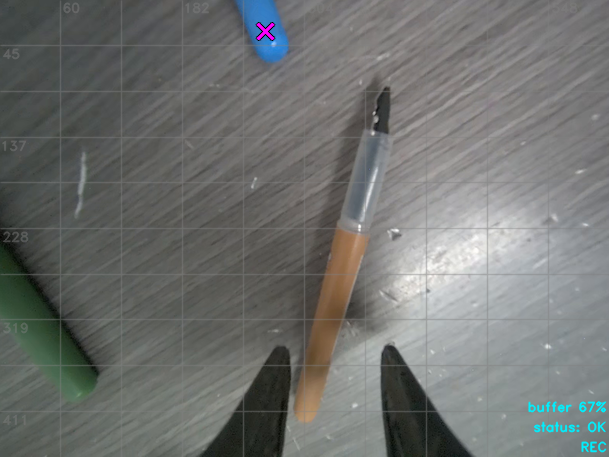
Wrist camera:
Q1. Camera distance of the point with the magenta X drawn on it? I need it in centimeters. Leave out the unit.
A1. 7.4

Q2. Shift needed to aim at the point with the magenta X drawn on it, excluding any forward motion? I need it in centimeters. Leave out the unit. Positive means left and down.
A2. (1.9, -9.9)

